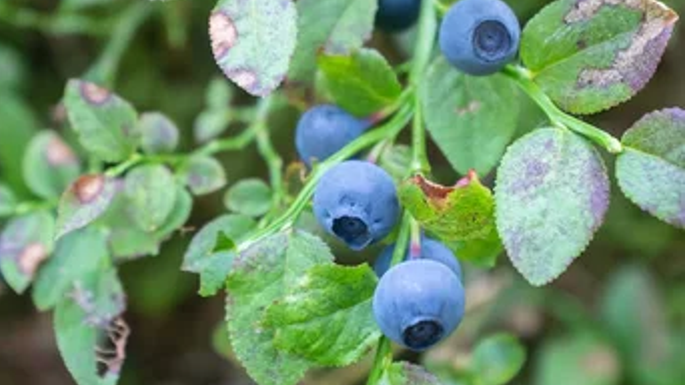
What's the depth of the leaf with brown spot at pixel (595,47) in this frame?
=> 15.9 centimeters
